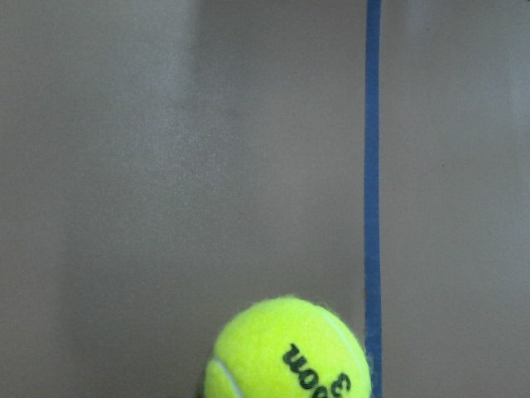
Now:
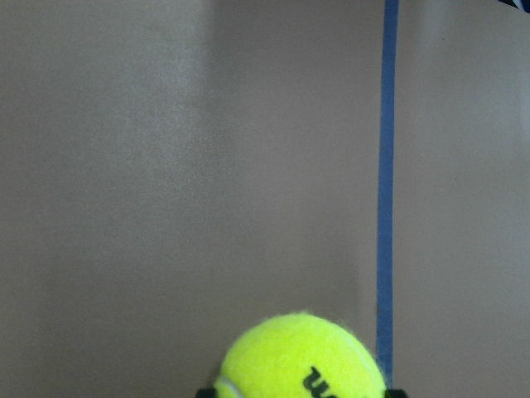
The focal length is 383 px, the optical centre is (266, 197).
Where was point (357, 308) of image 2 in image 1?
[345, 292]
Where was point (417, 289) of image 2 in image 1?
[405, 273]
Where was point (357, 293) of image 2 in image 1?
[345, 278]
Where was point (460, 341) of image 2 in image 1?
[449, 321]
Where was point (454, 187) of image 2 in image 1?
[441, 173]
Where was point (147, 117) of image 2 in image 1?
[139, 121]
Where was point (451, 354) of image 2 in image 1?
[441, 334]
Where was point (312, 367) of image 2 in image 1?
[292, 344]
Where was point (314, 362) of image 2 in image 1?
[293, 339]
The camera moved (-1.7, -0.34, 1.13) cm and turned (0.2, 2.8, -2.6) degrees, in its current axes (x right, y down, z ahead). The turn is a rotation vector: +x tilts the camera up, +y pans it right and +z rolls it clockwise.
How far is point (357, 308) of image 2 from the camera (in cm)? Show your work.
Match in image 1: (345, 292)
Lens distortion: small
Corrected for the turn = (345, 292) rotated by (-0.2, -2.8, 2.6) degrees = (321, 296)
Shift in x = 321 - 357 = -36 px
Pixels from centre = 321 - 266 = 55 px
Depth = (focal length * move right - pixels from centre * move ahead) / shift = (383 * (-1.7) - 55 * 1.13) / (-36) = (-651.1 - 62.15) / (-36) = -713.25 / (-36) = 19.8 cm
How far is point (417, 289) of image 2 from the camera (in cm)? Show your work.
Match in image 1: (405, 273)
Lens distortion: small
Corrected for the turn = (405, 273) rotated by (-0.2, -2.8, 2.6) degrees = (381, 279)
Shift in x = 381 - 417 = -36 px
Pixels from centre = 381 - 266 = 115 px
Depth = (focal length * move right - pixels from centre * move ahead) / shift = (383 * (-1.7) - 115 * 1.13) / (-36) = (-651.1 - 129.95) / (-36) = -781.05 / (-36) = 21.7 cm
